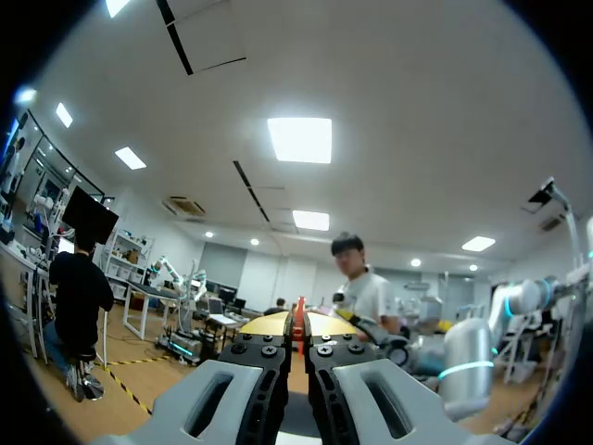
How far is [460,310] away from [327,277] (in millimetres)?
4113

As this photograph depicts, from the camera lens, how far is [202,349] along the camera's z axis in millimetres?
2011

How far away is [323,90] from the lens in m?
1.263

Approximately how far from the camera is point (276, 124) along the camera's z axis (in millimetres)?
1610

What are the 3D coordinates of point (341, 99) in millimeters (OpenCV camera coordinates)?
(328, -1054, 1319)

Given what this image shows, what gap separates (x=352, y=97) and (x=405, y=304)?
98.28 inches

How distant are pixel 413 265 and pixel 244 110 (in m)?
5.018

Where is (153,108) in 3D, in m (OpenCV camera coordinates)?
(-1.658, -1.355, 1.412)

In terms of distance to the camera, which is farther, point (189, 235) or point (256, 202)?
point (189, 235)

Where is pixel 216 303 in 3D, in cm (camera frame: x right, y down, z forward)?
(-113.2, 99.2, 232.6)

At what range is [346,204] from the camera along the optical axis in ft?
9.196

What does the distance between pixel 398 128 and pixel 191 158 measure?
250.6 cm

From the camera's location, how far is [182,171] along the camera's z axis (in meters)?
2.562

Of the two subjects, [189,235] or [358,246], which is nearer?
[358,246]

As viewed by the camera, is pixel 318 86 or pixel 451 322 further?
pixel 451 322

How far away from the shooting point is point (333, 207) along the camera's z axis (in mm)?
2949

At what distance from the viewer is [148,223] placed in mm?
3825

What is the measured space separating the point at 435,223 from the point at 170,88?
4061mm

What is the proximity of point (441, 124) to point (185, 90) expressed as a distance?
7.784 ft

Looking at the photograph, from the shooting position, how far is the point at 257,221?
390.2 cm

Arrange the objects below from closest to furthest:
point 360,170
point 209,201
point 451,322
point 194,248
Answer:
point 360,170 < point 209,201 < point 451,322 < point 194,248

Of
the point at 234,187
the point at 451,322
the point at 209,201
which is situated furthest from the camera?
the point at 451,322

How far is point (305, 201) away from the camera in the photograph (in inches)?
115.15
